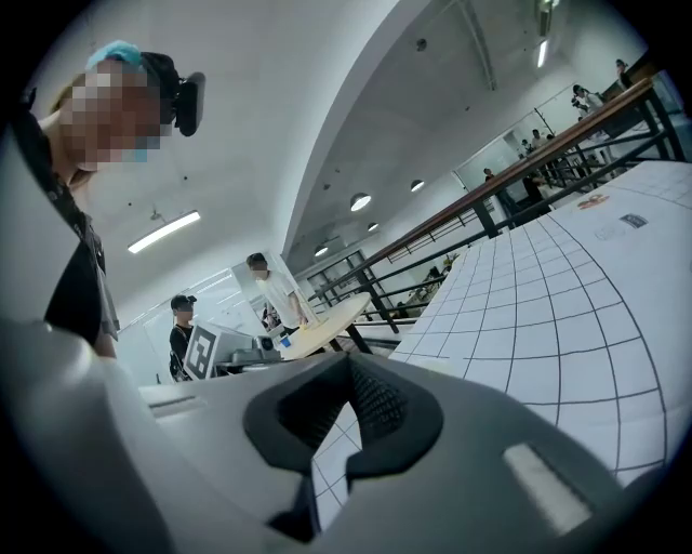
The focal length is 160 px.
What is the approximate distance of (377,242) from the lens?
286.14 inches

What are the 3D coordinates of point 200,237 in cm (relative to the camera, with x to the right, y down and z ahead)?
(-304.4, -76.1, 267.5)

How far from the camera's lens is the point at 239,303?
278.0 cm

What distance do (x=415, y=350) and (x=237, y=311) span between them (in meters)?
3.331

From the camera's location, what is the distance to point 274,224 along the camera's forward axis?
311.5cm

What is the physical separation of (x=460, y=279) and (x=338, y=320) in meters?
0.766

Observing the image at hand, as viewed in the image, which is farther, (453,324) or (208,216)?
(208,216)

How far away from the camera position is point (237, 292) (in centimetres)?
280.8

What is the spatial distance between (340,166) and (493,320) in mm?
4259

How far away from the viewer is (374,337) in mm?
2030

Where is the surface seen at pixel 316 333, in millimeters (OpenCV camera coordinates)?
(-211, 402, 1056)

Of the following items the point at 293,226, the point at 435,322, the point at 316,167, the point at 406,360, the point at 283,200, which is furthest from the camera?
the point at 293,226

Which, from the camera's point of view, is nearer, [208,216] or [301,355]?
[301,355]

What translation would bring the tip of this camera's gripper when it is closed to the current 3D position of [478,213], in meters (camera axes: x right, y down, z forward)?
(0.716, -0.381, 0.612)

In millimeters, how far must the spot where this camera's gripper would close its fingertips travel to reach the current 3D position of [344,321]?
878

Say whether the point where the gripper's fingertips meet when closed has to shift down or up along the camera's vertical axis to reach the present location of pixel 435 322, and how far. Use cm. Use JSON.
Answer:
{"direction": "down", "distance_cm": 6.8}

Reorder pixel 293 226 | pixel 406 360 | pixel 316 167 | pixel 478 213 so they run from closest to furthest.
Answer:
pixel 406 360 → pixel 478 213 → pixel 316 167 → pixel 293 226

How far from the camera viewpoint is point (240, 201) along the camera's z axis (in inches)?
117.67

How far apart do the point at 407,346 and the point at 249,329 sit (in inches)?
127.48

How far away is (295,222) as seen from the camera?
249.5 cm

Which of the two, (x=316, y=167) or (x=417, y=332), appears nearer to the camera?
(x=417, y=332)

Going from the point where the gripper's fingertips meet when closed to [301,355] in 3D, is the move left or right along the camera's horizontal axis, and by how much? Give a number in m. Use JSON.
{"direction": "left", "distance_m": 0.249}

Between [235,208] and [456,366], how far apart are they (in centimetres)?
408.8

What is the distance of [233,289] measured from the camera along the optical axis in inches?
109.86

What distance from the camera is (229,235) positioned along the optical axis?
297.2 centimetres

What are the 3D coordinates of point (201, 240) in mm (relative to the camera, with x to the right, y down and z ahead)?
(-3014, -692, 2686)

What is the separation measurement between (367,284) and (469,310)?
1.386m
